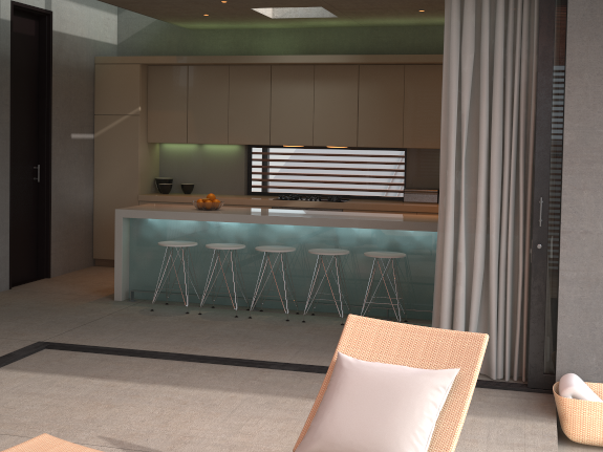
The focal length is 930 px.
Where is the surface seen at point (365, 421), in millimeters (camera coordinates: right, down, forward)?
(262, 800, 3864)

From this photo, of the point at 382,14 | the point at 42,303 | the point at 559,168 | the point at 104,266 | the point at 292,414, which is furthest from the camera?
the point at 104,266

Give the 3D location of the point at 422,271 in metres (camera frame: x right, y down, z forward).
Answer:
(1.09, 0.41, 8.48)

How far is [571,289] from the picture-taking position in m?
5.91

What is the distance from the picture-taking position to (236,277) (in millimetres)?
8521

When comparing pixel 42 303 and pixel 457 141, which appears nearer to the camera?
pixel 457 141

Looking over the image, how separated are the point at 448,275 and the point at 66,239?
5659mm

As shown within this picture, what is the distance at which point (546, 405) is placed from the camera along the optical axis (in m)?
5.93

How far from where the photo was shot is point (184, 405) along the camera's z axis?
226 inches

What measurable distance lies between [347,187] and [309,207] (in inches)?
33.6

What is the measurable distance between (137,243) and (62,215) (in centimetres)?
184

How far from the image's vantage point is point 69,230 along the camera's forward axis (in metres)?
10.8

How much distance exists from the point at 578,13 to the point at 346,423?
3222 millimetres

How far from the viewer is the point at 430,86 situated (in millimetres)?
10385

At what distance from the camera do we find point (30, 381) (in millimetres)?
6188

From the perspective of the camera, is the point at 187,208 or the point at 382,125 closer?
the point at 187,208

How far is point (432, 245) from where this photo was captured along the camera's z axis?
27.7ft

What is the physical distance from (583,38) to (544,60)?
33cm

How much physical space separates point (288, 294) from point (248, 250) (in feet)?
1.88

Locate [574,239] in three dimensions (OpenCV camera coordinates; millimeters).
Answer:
(1712, 83, 5880)

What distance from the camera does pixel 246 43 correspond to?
11.3m

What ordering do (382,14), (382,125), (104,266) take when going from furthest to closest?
(104,266), (382,125), (382,14)

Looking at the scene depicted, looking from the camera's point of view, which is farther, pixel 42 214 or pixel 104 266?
pixel 104 266
